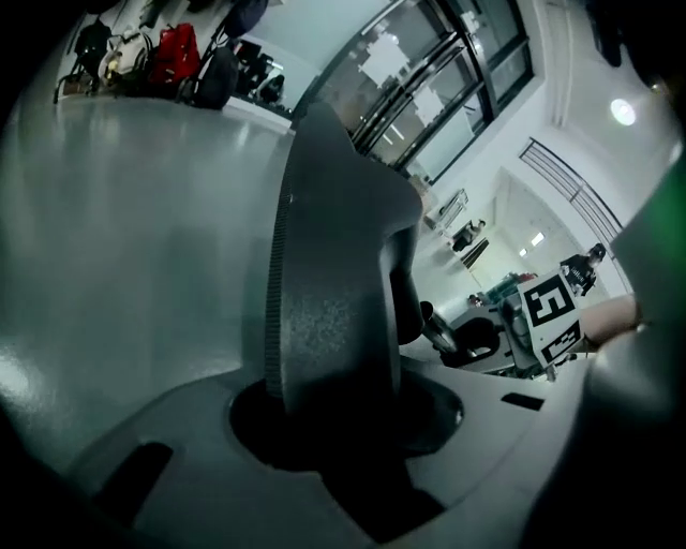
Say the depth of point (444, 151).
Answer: 2.39 m
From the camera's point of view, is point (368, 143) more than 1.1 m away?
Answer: yes
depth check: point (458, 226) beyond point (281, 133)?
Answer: yes
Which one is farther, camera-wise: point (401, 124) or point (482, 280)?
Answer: point (482, 280)
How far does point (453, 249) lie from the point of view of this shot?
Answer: 5.14 m
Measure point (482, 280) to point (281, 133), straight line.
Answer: 9.64 m
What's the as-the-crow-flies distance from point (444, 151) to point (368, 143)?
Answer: 1.74 m
